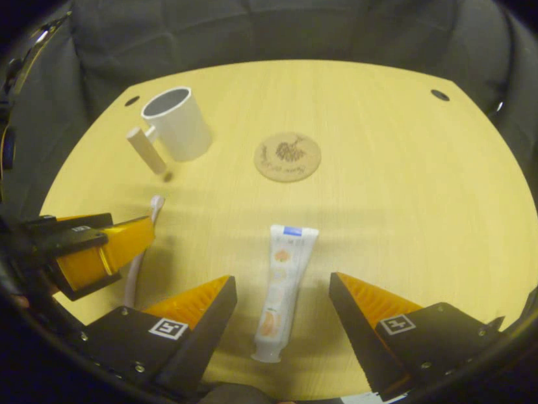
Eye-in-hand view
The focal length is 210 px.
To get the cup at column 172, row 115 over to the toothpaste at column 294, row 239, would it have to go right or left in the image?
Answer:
right
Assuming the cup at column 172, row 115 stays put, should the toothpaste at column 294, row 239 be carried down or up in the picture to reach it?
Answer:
up
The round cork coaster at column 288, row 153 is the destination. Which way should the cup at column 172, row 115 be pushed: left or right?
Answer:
right
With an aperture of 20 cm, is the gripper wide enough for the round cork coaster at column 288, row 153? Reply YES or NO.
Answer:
YES
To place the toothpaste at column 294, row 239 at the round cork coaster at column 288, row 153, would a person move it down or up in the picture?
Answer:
up
